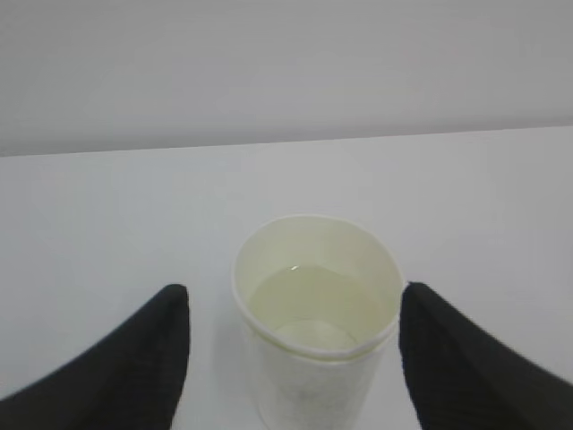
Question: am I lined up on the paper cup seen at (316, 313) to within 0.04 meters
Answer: No

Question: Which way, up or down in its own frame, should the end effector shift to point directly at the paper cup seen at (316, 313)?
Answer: Down

